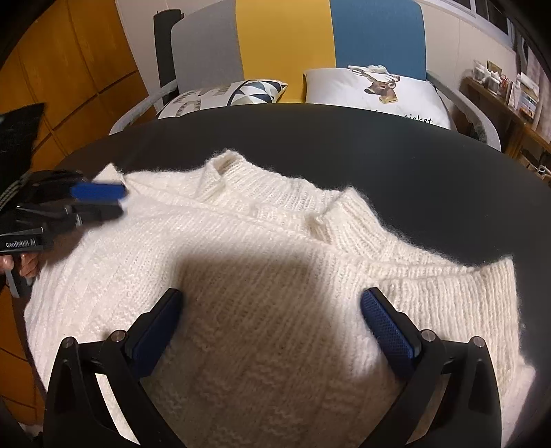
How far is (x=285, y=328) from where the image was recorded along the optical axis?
105 millimetres

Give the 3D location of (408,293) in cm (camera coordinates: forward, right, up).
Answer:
(10.7, 8.4, -3.9)

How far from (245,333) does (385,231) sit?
0.395ft

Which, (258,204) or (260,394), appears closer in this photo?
(260,394)

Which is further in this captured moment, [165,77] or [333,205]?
[165,77]

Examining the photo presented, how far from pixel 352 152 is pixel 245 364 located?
223mm

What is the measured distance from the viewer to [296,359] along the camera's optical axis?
0.305 feet

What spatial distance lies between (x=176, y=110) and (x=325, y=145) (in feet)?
2.193

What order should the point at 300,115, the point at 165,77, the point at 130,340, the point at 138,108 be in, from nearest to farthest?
1. the point at 130,340
2. the point at 300,115
3. the point at 138,108
4. the point at 165,77

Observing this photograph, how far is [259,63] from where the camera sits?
68.5 centimetres

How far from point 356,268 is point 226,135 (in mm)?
249

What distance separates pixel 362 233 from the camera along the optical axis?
142mm

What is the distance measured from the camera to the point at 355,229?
14.5cm

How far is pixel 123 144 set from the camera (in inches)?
14.34

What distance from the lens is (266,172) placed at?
0.201 metres

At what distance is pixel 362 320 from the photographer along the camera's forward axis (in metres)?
0.102

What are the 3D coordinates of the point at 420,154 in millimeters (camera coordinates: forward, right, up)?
(202, 182, 93)

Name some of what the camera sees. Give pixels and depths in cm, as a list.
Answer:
- white sweater [261, 275]: 12.6 cm
- round black table [344, 138]: 23.3 cm
